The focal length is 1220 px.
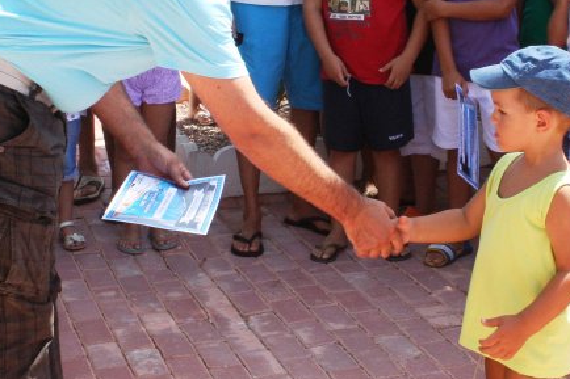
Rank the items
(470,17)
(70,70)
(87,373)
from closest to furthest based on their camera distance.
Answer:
1. (70,70)
2. (87,373)
3. (470,17)

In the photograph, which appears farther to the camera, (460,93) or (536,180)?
(460,93)

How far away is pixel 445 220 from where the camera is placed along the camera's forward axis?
11.7 feet

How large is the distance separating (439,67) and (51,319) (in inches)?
122

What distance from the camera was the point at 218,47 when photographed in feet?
9.84

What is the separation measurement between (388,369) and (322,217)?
1813 mm

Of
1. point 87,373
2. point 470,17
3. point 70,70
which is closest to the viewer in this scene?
point 70,70

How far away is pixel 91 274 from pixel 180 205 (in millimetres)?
2491

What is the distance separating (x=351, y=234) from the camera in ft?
11.1

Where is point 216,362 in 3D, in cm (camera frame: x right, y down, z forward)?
(-27, 69, 485)

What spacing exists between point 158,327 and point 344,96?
159 cm

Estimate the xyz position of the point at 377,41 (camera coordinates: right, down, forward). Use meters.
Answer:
(0.45, -0.73, 5.93)

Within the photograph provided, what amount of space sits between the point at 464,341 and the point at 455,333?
167 cm

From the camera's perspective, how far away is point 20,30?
10.3ft

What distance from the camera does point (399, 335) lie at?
5.07 metres

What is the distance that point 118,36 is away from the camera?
10.3 ft

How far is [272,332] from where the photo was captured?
513 centimetres

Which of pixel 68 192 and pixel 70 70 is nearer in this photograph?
pixel 70 70

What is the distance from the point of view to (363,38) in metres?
5.93

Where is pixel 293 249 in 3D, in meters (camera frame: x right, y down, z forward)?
(0.04, 0.30, 6.14)

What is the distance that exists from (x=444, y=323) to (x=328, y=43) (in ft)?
5.24

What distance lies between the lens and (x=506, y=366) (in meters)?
3.38
